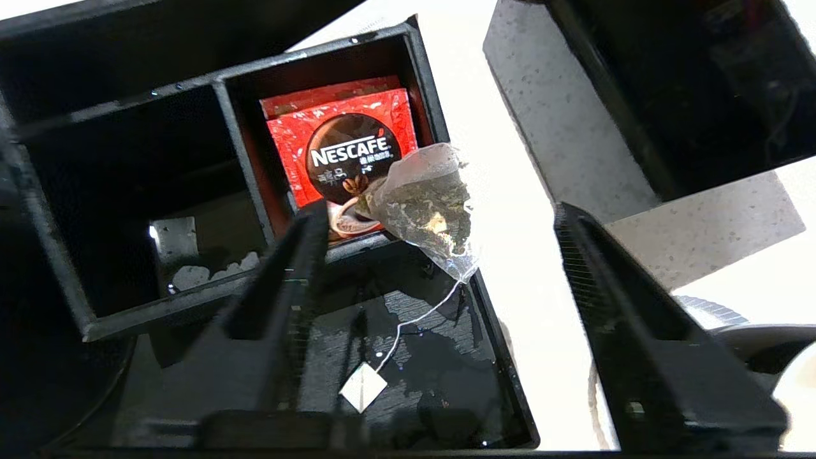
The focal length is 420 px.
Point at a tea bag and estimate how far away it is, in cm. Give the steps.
Location: (417, 199)
Endpoints: (411, 243), (466, 162)
Apparent size = √((466 - 411)² + (243 - 162)²) = 98 px
True size ≈ 3.4 cm
Distance from the camera = focal length · true size / apparent size = 420 · 3.4 / 98 = 14.6 cm
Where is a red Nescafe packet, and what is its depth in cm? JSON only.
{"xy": [341, 139], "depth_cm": 18.8}
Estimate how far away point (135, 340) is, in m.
0.212
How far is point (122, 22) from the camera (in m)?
0.162
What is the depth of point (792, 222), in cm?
25.8
